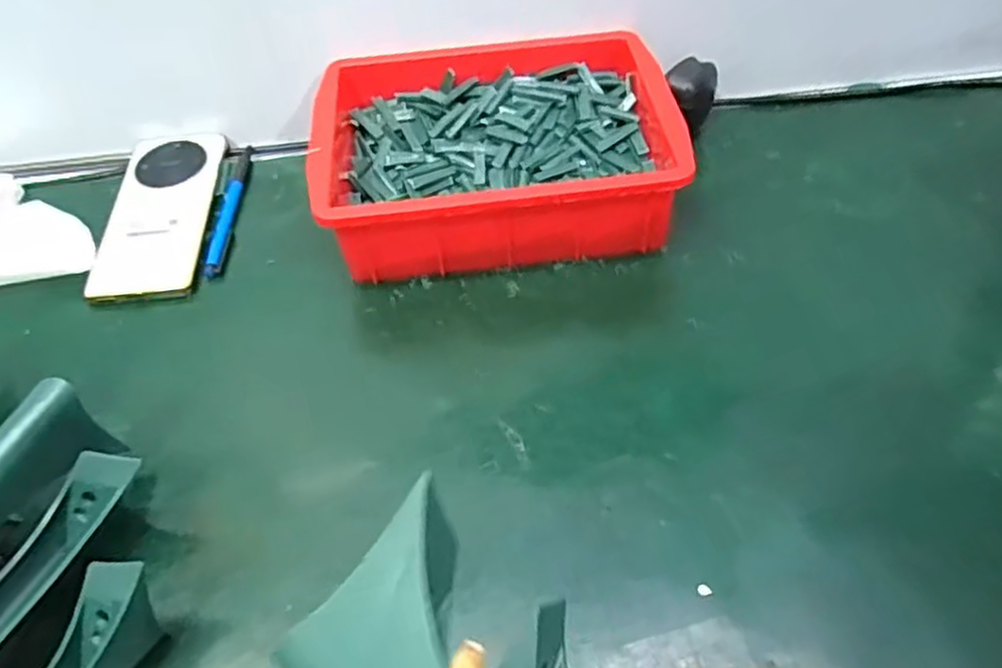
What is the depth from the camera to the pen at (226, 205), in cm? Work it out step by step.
Opposite edges: (248, 146), (210, 279)
Physical span across the line of sight ≈ 10.7 cm
Apparent span = √((248 − 210)² + (279 − 146)²) = 138 px
Focal length ≈ 710 px
Distance = focal length × physical span ÷ apparent span = 710 × 10.7 ÷ 138 = 55.1 cm
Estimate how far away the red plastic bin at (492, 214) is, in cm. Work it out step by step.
Opposite edges: (307, 179), (691, 136)
Physical span across the line of sight ≈ 28.7 cm
Apparent span = √((691 − 307)² + (179 − 136)²) = 386 px
Distance = focal length × physical span ÷ apparent span = 710 × 28.7 ÷ 386 = 52.8 cm
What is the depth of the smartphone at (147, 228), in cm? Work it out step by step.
Opposite edges: (177, 137), (135, 297)
Physical span across the line of sight ≈ 12.7 cm
Apparent span = √((177 − 135)² + (297 − 137)²) = 165 px
Distance = focal length × physical span ÷ apparent span = 710 × 12.7 ÷ 165 = 54.6 cm
